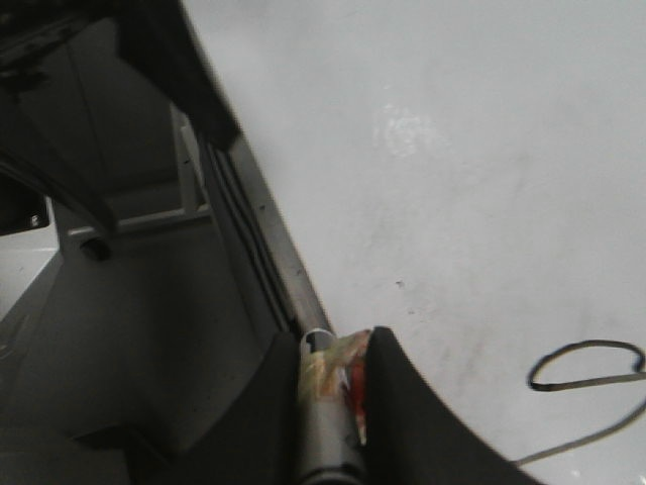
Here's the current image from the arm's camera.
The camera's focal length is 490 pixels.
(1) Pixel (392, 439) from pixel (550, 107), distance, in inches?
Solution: ~9.7 in
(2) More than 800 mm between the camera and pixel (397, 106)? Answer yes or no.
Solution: No
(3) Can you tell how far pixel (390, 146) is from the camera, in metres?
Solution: ~0.324 m
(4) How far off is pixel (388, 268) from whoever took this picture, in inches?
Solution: ~12.0 in
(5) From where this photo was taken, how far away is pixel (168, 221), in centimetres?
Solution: ~132.0 cm
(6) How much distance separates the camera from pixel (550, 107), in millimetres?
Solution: ~269 mm
